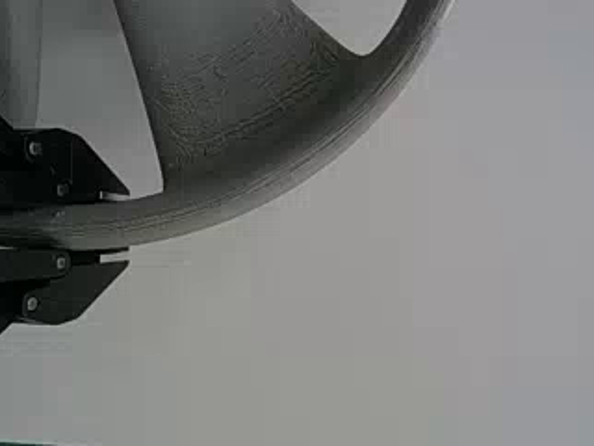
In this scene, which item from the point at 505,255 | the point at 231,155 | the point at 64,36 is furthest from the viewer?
the point at 505,255

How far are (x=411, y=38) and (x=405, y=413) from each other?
0.24m

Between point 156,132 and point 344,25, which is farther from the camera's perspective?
point 344,25

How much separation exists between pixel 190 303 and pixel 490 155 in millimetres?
219

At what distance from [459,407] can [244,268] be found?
0.571 ft

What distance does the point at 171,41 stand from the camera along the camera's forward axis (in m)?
0.14

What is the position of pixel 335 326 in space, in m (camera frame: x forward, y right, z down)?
(0.262, 0.025, 0.067)

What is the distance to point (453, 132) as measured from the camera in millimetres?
263

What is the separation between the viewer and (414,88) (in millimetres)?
260

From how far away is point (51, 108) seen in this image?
0.792 feet

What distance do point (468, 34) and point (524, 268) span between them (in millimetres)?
159

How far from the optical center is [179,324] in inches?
9.99

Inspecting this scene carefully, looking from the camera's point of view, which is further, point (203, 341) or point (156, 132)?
point (203, 341)

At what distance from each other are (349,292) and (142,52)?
0.18 metres

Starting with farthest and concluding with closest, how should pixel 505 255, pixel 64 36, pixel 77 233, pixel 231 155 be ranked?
1. pixel 505 255
2. pixel 64 36
3. pixel 231 155
4. pixel 77 233

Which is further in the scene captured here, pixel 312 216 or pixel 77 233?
pixel 312 216

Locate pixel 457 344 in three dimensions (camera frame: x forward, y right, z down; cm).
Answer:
(26.9, 10.8, 8.2)

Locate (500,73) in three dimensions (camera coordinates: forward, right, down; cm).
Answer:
(26.4, 13.3, -9.8)

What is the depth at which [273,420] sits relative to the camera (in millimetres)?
261

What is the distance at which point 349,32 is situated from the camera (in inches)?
10.04

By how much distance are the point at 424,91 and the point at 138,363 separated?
0.831ft

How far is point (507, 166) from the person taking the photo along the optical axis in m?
0.27

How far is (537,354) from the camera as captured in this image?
0.27m
